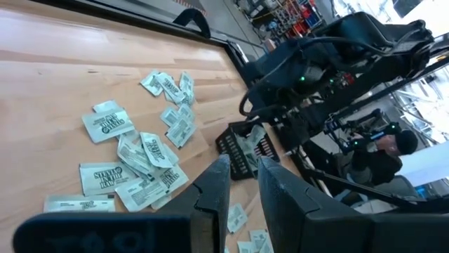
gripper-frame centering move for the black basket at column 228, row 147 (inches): 0.3 left, then 5.0 down
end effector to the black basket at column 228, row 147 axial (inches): 11.8
